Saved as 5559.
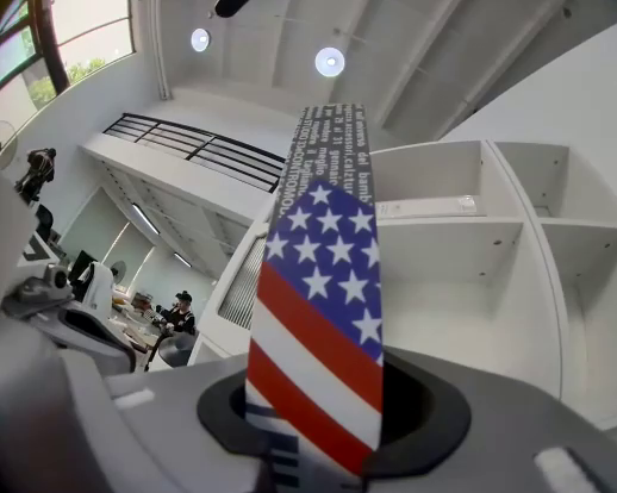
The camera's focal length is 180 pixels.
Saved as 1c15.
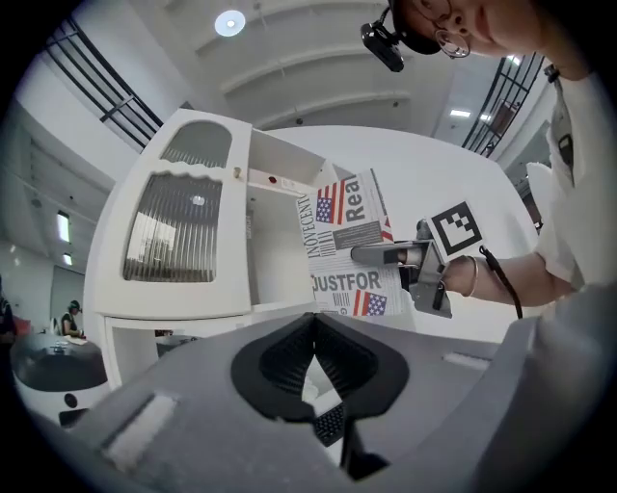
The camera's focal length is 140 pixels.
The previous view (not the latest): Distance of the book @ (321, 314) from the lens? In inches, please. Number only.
2.3
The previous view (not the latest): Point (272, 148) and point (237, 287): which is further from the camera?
point (272, 148)
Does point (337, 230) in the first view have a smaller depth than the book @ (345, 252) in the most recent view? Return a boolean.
true
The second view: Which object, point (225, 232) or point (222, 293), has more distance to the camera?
point (225, 232)
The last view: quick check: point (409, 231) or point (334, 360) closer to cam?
point (334, 360)
